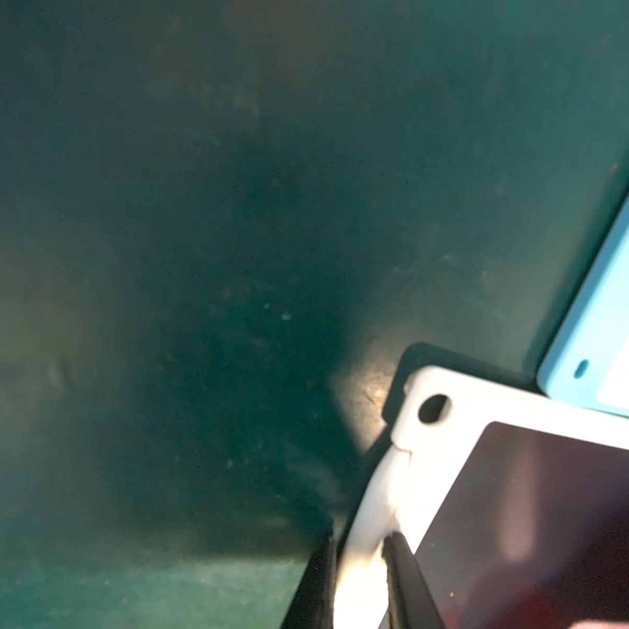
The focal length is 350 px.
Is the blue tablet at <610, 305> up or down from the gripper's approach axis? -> Up
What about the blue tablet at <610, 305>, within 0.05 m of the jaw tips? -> No
